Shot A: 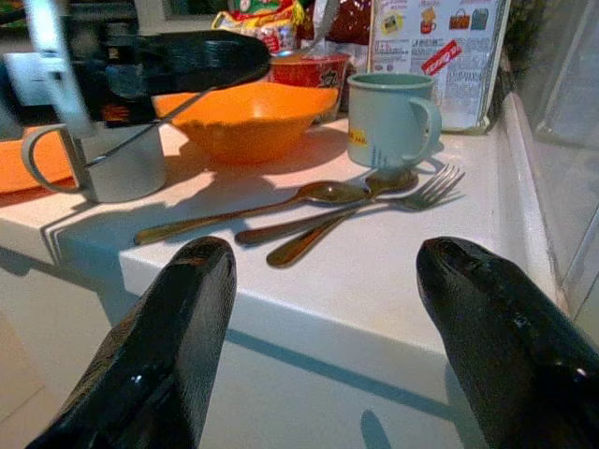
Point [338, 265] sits 24 cm from the camera.
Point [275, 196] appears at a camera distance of 32 cm.
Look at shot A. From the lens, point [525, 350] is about 6 cm away.
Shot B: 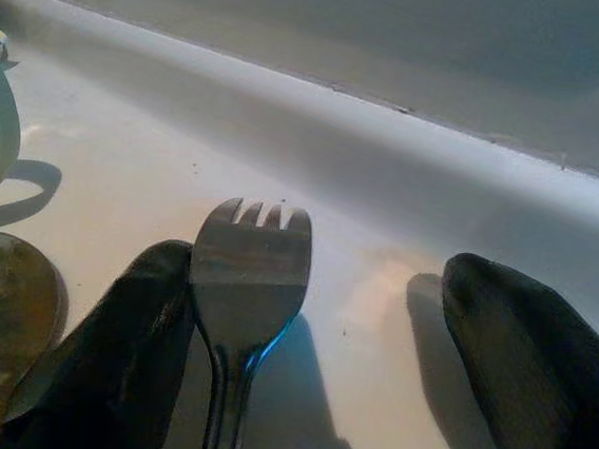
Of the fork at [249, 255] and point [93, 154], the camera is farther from point [93, 154].
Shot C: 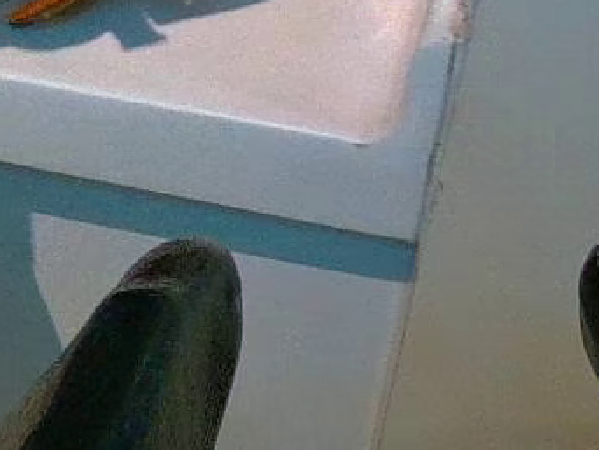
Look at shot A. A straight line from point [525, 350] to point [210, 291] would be 6 cm long.
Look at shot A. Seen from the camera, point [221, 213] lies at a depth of 29 cm.
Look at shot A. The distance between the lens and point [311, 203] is 30 cm.
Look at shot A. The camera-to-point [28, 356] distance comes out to 49 cm.
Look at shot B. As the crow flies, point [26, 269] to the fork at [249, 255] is 7 cm.
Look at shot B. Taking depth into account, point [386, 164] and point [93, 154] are 11 cm apart.
